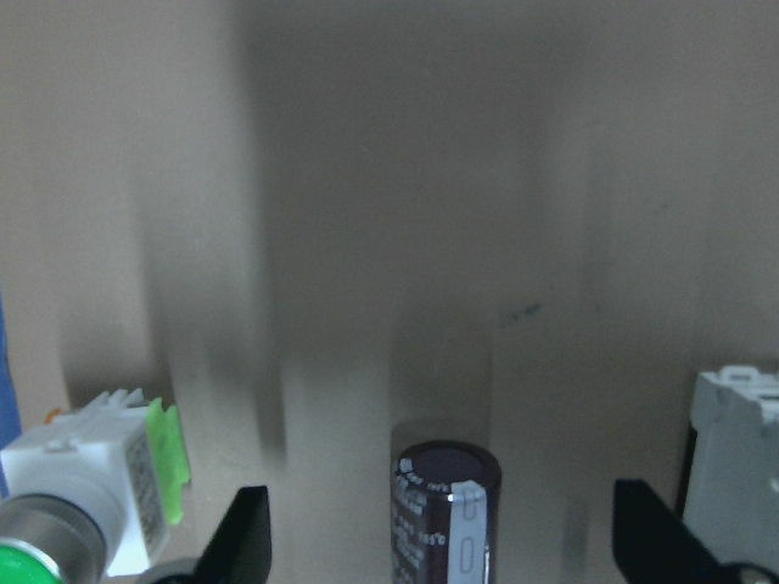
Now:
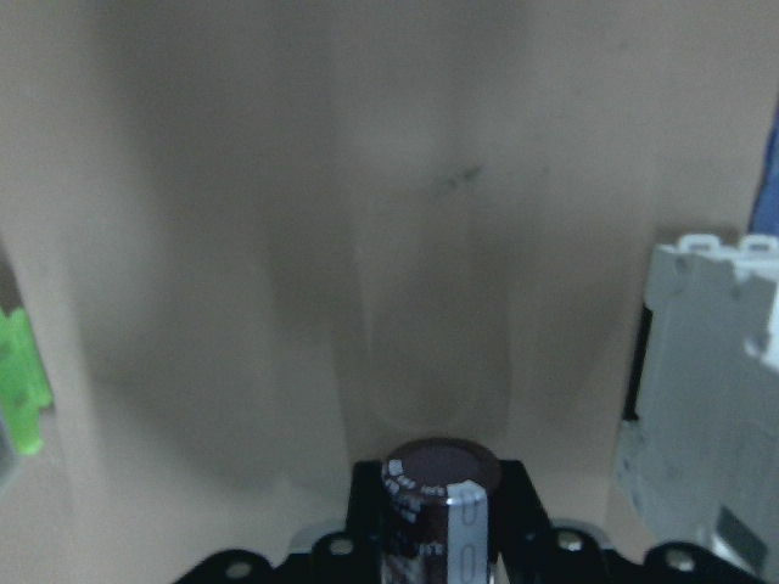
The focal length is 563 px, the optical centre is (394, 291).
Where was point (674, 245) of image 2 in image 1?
[717, 373]
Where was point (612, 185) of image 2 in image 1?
[658, 321]
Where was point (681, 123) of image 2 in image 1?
[721, 269]
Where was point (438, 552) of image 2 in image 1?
moved
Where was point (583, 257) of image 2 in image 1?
[632, 380]
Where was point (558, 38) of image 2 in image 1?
[607, 202]
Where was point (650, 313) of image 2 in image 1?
[695, 432]
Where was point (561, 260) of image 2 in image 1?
[611, 383]
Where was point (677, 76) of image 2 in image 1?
[716, 230]
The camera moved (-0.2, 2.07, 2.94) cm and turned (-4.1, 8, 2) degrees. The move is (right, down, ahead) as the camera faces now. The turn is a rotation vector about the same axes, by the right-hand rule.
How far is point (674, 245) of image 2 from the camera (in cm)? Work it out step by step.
Match in image 1: (717, 373)
Lens distortion: small
Corrected for the turn = (717, 373) rotated by (4.1, -8, -2) degrees = (620, 319)
Shift in y = 319 - 245 = 74 px
Pixels from centre = 319 - 291 = 28 px
Depth = (focal length × move down - pixels from centre × move ahead) / shift = (563 × 2.07 - 28 × 2.94) / 74 = (1165.41 - 82.32) / 74 = 1083.09 / 74 = 14.6 cm
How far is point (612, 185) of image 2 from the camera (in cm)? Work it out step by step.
Match in image 1: (658, 321)
Lens distortion: small
Corrected for the turn = (658, 321) rotated by (4.1, -8, -2) degrees = (567, 273)
Shift in y = 273 - 185 = 88 px
Pixels from centre = 273 - 291 = -18 px
Depth = (focal length × move down - pixels from centre × move ahead) / shift = (563 × 2.07 - (-18) × 2.94) / 88 = (1165.41 - (-52.92)) / 88 = 1218.33 / 88 = 13.8 cm
